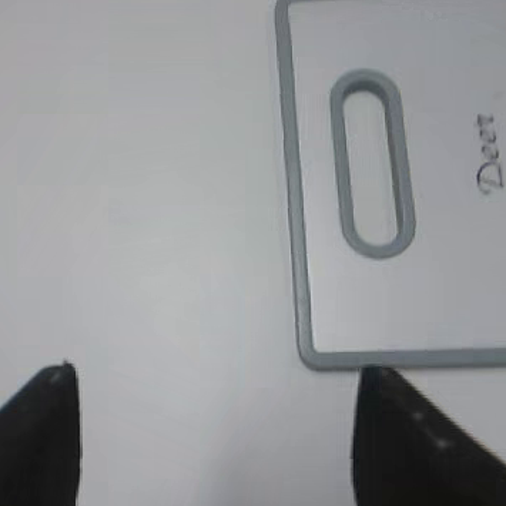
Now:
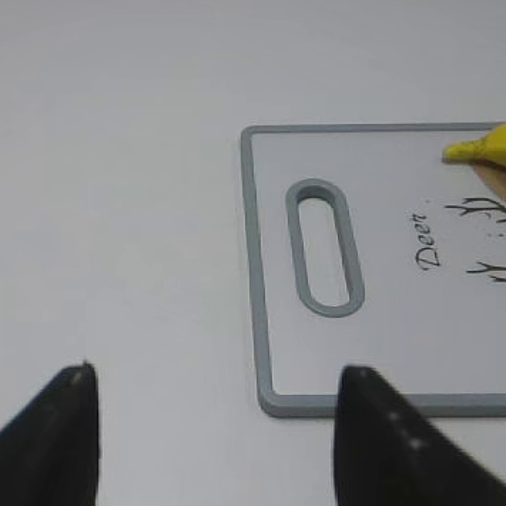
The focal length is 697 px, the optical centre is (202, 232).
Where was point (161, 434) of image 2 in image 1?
[201, 391]
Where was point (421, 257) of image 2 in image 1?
[482, 176]
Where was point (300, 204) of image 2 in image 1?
[346, 102]
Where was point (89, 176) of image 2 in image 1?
[101, 69]
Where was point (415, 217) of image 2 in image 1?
[481, 120]
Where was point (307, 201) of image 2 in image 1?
[354, 96]
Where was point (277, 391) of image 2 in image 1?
[316, 348]
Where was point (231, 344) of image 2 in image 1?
[269, 288]
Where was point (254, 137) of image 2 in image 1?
[291, 8]
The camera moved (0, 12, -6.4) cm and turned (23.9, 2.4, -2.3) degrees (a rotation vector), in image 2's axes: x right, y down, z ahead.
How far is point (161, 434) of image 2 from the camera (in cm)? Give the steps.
Match in image 1: (201, 391)
Lens distortion: small
With the camera's turn undone = (201, 391) rotated by (-23.9, -2.4, 2.3) degrees = (153, 752)
Shift in y = 752 - 434 = 318 px
Pixels from centre = 752 - 232 = 520 px
Depth = (focal length * move down - pixels from centre * move ahead) / shift = (697 * 12 - 520 * (-6.4)) / 318 = (8364 - (-3328)) / 318 = 11692 / 318 = 36.8 cm
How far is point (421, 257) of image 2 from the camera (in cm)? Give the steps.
Match in image 1: (482, 176)
Lens distortion: small
With the camera's turn undone = (482, 176) rotated by (-23.9, -2.4, 2.3) degrees = (460, 486)
Shift in y = 486 - 257 = 229 px
Pixels from centre = 486 - 232 = 254 px
Depth = (focal length * move down - pixels from centre * move ahead) / shift = (697 * 12 - 254 * (-6.4)) / 229 = (8364 - (-1625.6)) / 229 = 9989.6 / 229 = 43.6 cm
